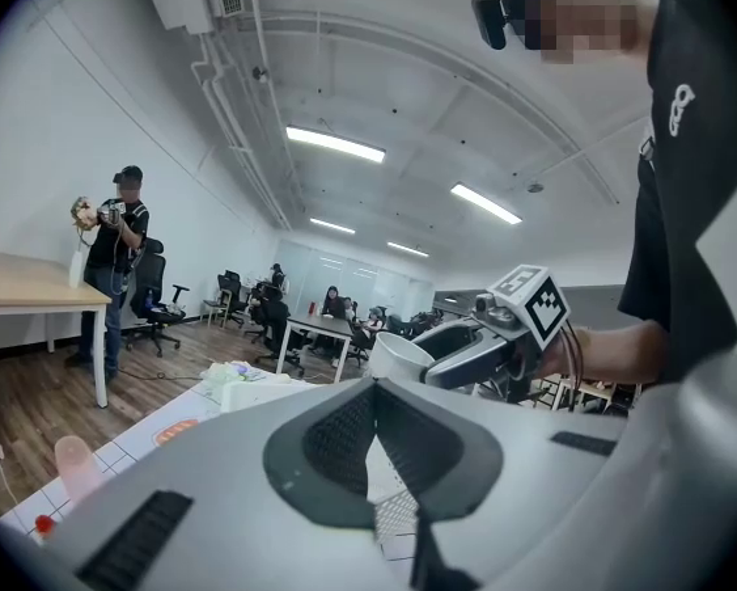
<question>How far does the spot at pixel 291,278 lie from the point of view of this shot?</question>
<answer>5.40 meters</answer>
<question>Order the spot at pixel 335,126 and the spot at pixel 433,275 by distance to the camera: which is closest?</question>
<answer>The spot at pixel 335,126</answer>
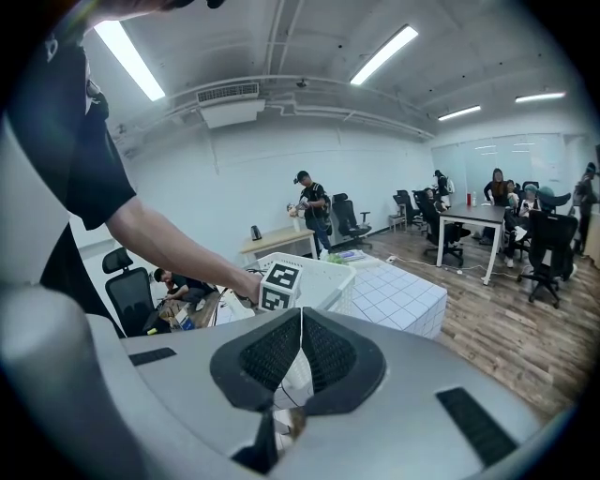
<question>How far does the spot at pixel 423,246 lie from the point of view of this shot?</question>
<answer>2.22 meters</answer>
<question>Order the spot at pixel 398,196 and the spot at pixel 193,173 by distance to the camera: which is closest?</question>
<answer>The spot at pixel 193,173</answer>
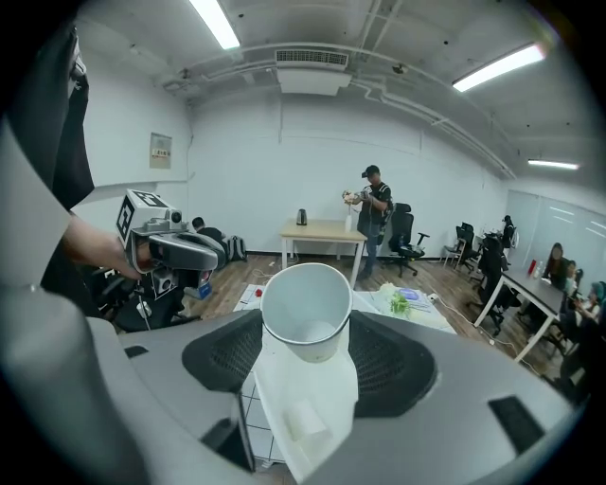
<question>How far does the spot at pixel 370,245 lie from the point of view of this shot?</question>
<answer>1.93 meters</answer>
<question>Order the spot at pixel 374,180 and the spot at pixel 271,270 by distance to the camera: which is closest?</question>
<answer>The spot at pixel 374,180</answer>
